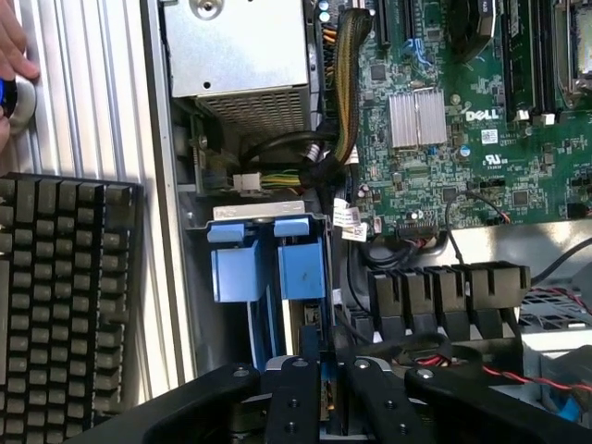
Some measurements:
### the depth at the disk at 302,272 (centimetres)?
17.6 centimetres

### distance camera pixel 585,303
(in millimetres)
268 millimetres

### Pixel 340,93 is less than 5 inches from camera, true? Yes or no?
no

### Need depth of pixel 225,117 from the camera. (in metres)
0.204 metres

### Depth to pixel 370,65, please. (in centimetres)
30.4 centimetres

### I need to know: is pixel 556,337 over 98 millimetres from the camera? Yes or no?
yes

